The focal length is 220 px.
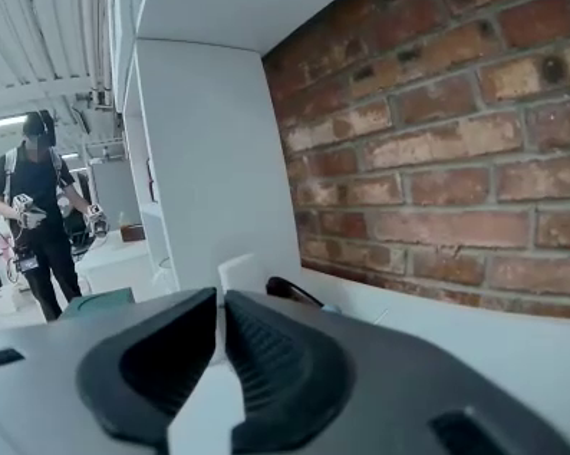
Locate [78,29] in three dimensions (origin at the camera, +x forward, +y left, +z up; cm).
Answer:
(91.4, 190.9, 193.6)

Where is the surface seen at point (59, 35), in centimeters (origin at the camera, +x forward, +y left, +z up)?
(83.2, 212.1, 189.1)

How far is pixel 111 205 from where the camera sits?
6.081 ft

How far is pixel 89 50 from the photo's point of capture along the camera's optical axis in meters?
1.023

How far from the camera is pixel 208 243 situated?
0.288 metres

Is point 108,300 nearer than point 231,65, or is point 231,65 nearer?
point 231,65

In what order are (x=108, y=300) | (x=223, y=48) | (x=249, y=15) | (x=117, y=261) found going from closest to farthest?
(x=249, y=15) → (x=223, y=48) → (x=108, y=300) → (x=117, y=261)

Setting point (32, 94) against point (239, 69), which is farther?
point (32, 94)

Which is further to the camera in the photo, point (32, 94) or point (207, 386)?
point (32, 94)

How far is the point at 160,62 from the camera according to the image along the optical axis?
20.6cm

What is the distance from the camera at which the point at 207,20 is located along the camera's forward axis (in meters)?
0.199

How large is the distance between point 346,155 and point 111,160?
2.614 meters

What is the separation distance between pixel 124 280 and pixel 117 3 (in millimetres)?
1150

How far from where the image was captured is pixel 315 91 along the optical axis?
1.215ft

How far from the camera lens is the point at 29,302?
4.752 feet

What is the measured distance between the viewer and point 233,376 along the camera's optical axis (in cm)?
29.3

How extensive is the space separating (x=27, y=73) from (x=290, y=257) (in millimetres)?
3607

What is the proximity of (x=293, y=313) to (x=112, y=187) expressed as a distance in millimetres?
2586

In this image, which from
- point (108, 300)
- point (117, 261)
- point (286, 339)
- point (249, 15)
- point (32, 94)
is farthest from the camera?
point (32, 94)

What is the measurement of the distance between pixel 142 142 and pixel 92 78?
2.411 m

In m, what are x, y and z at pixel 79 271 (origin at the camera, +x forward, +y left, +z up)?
(0.798, 1.008, -0.285)

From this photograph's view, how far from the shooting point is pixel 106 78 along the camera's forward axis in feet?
4.952

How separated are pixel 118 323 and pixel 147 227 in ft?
1.552
